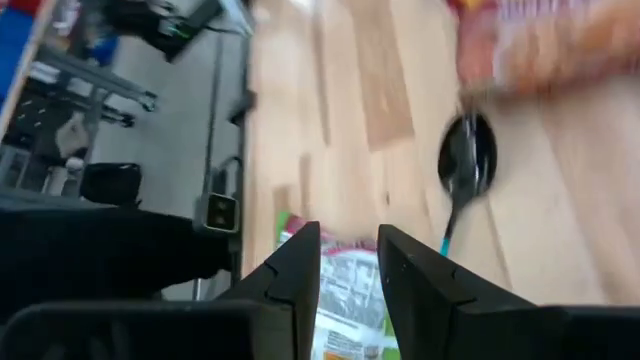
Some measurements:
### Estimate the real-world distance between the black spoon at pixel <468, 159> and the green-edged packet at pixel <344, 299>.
5.2 inches

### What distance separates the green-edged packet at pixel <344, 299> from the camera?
9.4 inches

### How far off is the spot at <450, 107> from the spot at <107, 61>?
147.1 inches

